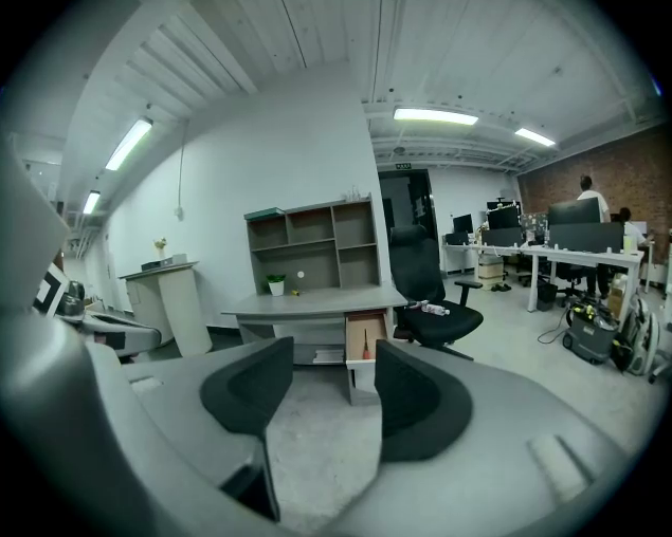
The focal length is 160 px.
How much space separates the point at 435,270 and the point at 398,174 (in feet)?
10.690

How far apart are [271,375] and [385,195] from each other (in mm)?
4345

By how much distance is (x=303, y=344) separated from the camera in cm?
120.0

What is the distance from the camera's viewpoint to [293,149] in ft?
3.398

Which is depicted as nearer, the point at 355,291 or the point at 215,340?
the point at 355,291

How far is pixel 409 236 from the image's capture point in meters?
1.349

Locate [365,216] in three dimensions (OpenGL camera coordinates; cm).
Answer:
(20.7, 36.3, -107.3)

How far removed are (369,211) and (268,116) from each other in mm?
1253

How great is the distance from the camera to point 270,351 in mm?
89

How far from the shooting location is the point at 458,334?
813 mm

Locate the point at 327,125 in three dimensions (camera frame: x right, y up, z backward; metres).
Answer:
(-0.062, 1.106, -0.983)

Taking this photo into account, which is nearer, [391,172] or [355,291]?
[355,291]

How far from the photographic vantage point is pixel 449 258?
3.365 m

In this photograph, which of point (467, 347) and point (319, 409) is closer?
point (319, 409)

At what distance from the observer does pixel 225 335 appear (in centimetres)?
131.0

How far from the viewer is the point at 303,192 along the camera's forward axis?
108.2cm

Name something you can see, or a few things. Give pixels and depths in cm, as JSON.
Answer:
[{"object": "screwdriver", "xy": [365, 350], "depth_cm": 68.8}]

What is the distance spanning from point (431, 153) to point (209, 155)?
404.6 centimetres
